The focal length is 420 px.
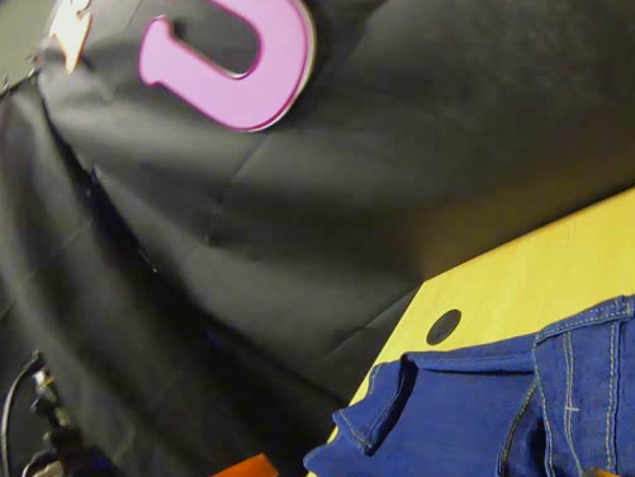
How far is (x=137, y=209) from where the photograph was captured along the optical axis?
0.682 meters

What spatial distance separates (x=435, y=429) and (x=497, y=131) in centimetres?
29.9

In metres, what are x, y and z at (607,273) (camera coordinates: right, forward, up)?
(0.202, 0.232, -0.022)

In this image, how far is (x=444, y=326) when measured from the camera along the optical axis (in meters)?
0.376

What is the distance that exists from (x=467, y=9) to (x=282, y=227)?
15.06 inches

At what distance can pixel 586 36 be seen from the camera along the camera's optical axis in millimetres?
241

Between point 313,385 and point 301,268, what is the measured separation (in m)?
0.331

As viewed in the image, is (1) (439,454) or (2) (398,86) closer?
(1) (439,454)

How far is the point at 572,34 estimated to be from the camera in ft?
0.812

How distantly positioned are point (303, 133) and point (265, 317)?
0.385 m

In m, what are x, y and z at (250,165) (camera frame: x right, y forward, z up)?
(-0.093, 0.522, 0.107)

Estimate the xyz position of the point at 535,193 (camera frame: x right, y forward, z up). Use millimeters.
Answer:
(209, 358, 57)

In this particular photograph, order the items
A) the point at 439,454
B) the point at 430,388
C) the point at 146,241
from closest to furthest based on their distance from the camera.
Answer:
the point at 439,454
the point at 430,388
the point at 146,241

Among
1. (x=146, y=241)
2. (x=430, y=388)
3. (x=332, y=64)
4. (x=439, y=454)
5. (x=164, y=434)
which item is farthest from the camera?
(x=146, y=241)

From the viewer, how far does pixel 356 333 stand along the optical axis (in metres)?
0.629

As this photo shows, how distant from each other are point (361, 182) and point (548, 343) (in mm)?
317

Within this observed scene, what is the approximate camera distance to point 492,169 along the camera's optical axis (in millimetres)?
367

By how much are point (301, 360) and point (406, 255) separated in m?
0.371

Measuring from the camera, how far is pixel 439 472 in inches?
8.33

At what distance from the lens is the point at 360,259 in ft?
1.760

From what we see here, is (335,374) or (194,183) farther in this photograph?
(335,374)

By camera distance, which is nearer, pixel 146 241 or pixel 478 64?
pixel 478 64

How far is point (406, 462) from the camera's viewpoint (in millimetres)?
251
